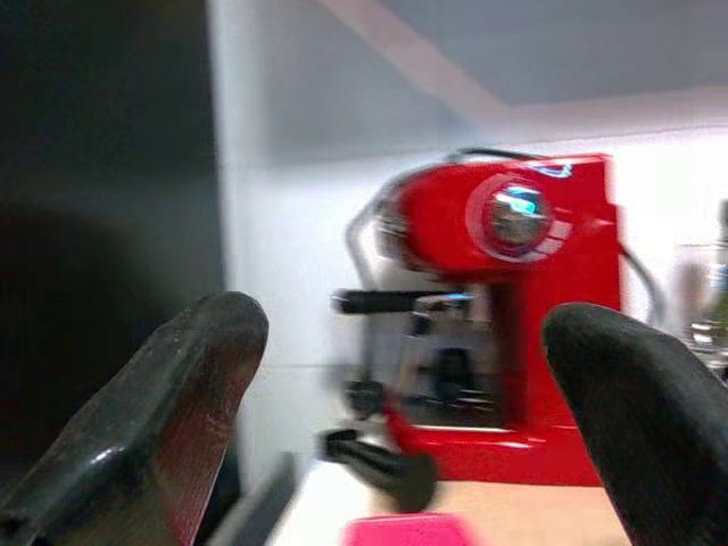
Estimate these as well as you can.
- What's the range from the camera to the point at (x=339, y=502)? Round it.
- about 37 centimetres
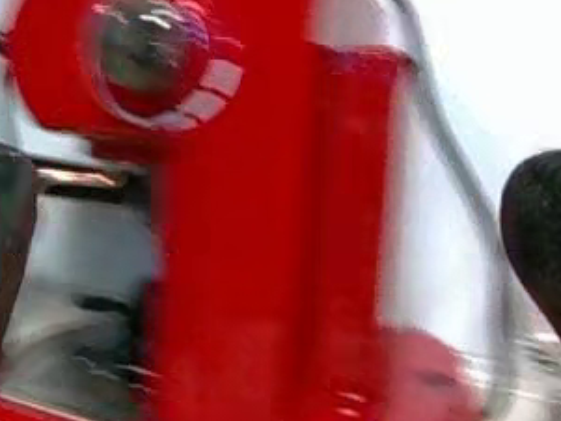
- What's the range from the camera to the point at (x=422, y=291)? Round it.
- about 48 centimetres
